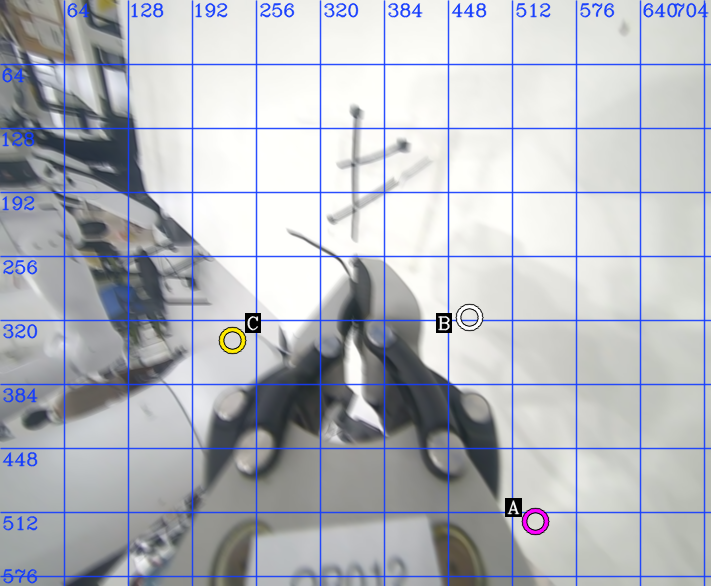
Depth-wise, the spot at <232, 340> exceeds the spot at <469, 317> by 404 mm.
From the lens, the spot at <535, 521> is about 156 mm away.
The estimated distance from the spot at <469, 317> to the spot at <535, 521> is 135 mm.
